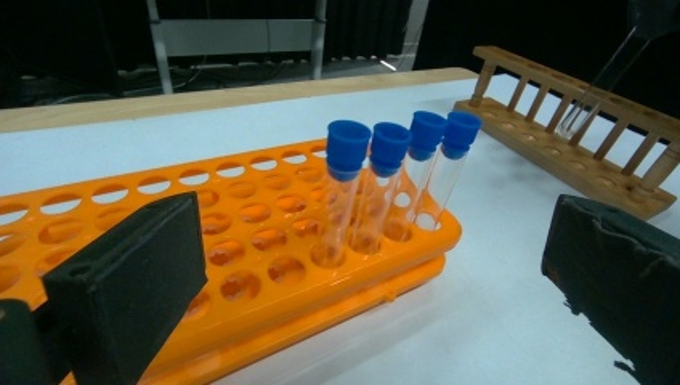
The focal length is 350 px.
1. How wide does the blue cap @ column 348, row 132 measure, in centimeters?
1.4 centimeters
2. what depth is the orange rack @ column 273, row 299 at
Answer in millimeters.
153 millimeters
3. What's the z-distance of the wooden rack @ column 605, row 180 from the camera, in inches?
13.6 inches
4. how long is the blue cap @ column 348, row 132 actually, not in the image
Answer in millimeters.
23 millimeters
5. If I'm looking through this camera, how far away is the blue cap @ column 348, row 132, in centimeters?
13.1 centimeters
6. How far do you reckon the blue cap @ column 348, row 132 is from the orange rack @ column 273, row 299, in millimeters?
80 millimeters
